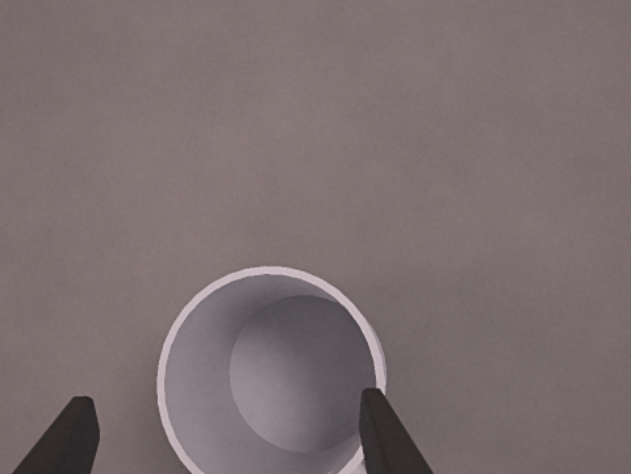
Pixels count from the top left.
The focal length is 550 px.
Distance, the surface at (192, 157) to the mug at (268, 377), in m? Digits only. 0.137
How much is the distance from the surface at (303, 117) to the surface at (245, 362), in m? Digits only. 0.144
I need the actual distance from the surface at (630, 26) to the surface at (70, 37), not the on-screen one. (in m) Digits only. 0.337
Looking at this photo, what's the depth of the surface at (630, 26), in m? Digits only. 0.310
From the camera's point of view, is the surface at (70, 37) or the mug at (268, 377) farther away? surface at (70, 37)
